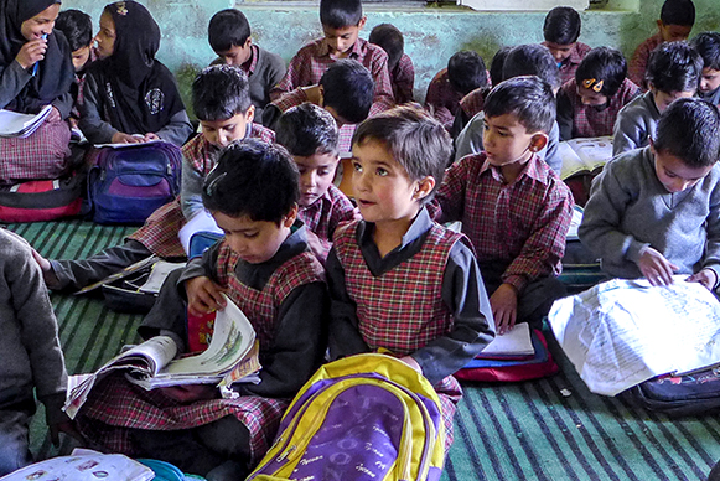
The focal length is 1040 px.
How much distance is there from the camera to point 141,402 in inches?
92.9

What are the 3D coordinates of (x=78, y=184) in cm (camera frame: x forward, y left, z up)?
(475, 126, 25)

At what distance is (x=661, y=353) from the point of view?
2754 millimetres

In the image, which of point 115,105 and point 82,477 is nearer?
point 82,477

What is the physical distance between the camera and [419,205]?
250cm

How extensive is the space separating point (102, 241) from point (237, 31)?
1.47 metres

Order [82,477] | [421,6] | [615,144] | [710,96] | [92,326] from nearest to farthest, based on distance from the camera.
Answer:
[82,477] < [92,326] < [615,144] < [710,96] < [421,6]

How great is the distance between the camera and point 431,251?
2.43 meters

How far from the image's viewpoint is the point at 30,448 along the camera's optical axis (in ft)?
8.36

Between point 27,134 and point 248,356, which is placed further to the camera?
point 27,134

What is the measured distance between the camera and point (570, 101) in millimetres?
4881

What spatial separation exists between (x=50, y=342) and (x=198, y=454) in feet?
1.36

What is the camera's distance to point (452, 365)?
7.88 feet

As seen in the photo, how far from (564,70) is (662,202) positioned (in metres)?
2.77

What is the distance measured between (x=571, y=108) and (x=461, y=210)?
179 cm

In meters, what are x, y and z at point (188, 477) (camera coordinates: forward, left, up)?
(2.16, 0.35, -0.49)

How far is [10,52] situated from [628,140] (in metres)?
2.73

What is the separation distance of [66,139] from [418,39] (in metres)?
2.45

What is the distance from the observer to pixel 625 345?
109 inches

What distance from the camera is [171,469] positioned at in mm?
2142

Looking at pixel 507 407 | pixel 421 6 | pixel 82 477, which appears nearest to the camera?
pixel 82 477

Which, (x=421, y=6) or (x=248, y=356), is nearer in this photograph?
(x=248, y=356)

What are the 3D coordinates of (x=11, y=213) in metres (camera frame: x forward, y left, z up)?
(4.61, 1.51, 0.11)
